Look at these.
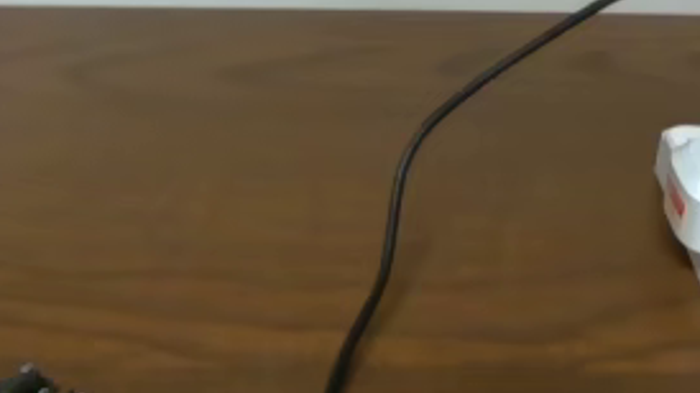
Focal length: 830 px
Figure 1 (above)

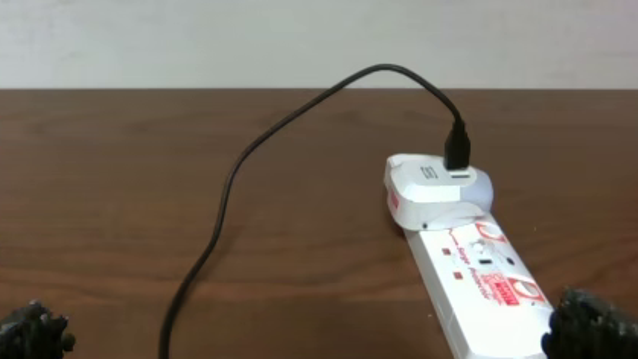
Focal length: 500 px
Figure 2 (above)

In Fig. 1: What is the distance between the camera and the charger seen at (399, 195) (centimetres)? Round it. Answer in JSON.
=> {"answer_cm": 40}
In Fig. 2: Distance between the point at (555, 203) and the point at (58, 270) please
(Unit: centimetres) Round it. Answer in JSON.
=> {"answer_cm": 40}
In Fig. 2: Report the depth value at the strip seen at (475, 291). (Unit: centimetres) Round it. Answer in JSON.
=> {"answer_cm": 30}
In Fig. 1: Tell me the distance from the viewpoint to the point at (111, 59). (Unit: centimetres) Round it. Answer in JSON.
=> {"answer_cm": 56}
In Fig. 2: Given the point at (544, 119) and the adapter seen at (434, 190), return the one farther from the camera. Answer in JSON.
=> {"answer": "point at (544, 119)"}
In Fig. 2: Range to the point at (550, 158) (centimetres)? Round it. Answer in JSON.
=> {"answer_cm": 50}
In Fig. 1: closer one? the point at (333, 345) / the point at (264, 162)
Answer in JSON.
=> {"answer": "point at (333, 345)"}
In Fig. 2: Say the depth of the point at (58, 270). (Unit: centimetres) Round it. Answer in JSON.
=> {"answer_cm": 33}
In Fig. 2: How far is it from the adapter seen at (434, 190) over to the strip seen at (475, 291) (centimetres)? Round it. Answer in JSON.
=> {"answer_cm": 7}
